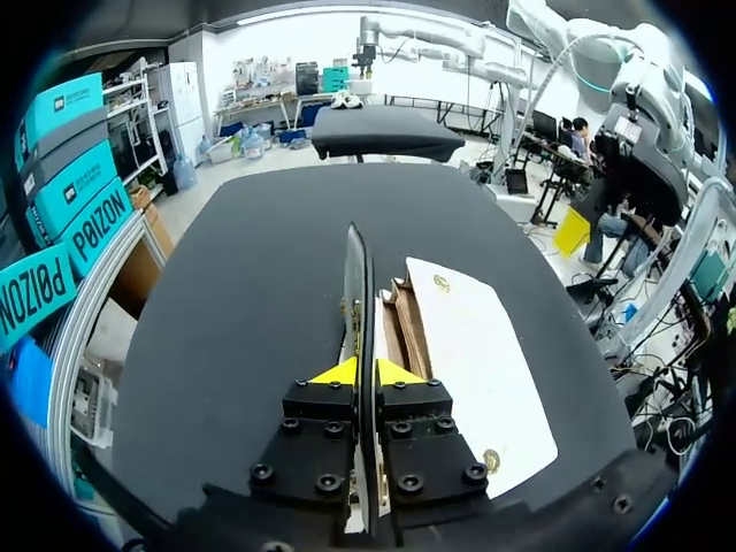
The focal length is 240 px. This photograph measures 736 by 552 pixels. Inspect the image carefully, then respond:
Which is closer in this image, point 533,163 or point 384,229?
point 384,229

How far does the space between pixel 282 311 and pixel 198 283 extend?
0.529ft

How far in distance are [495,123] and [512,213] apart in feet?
12.639

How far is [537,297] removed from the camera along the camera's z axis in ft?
0.992

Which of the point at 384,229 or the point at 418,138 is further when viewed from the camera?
the point at 418,138

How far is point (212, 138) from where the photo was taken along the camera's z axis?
9.810 feet

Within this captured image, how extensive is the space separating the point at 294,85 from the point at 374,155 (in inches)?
144.33

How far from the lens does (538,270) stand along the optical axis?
34.3cm

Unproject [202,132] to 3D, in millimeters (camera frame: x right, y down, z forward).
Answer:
(-2716, -2332, 2825)

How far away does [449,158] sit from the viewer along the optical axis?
1014mm

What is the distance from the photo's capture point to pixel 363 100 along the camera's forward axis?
3.359 metres

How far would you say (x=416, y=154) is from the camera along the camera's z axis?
3.232ft

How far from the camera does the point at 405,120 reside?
1189 mm

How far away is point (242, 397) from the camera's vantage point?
203 millimetres

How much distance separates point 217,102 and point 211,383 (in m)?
4.713

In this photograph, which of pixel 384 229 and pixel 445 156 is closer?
pixel 384 229

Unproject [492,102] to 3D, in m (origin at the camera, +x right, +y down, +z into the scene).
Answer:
(2.600, -3.552, 3.623)

